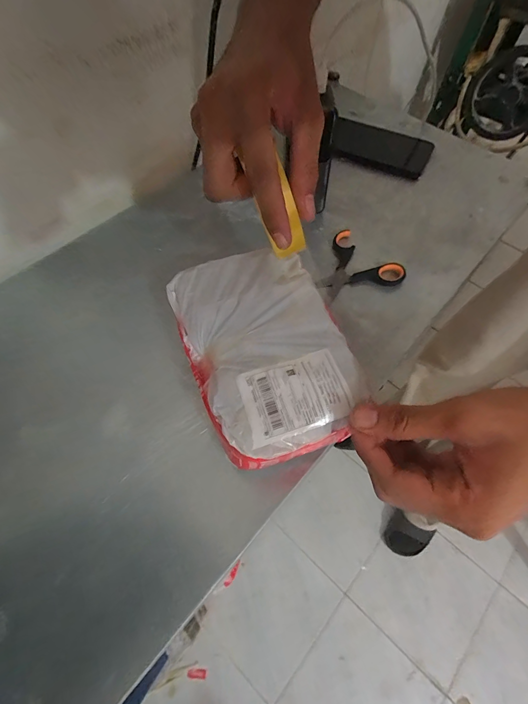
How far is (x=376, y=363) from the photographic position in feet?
1.143

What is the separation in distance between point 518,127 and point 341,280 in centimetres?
72.3

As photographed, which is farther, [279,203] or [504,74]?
[504,74]

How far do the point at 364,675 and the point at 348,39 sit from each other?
4.438 feet

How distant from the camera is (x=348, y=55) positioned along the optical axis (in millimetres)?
579

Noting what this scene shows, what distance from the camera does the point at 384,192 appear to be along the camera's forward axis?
1.543 ft

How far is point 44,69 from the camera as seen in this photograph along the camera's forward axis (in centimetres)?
29.6

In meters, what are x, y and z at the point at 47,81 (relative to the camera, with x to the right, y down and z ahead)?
(-0.202, -0.253, 0.309)

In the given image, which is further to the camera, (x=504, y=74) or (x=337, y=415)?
(x=504, y=74)

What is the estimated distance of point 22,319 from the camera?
359 mm

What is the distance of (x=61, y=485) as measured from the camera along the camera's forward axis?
286 mm

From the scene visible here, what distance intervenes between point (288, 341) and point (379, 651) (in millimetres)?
986

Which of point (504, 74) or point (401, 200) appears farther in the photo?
point (504, 74)

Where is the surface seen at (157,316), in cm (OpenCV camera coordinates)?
(-12.2, -4.1, 37.7)

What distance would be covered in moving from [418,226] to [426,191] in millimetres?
71

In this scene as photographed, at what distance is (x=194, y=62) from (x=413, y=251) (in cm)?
35.4

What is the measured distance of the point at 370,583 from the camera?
35.09 inches

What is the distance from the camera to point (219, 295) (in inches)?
11.54

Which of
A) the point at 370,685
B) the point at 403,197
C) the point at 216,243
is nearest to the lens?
the point at 216,243

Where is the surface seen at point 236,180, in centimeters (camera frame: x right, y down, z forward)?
(-1.9, -11.5, 22.2)

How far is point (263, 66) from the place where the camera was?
7.97 inches

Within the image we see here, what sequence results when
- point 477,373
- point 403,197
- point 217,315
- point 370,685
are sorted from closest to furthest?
point 217,315 < point 403,197 < point 477,373 < point 370,685

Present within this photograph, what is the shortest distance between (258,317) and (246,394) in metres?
0.070
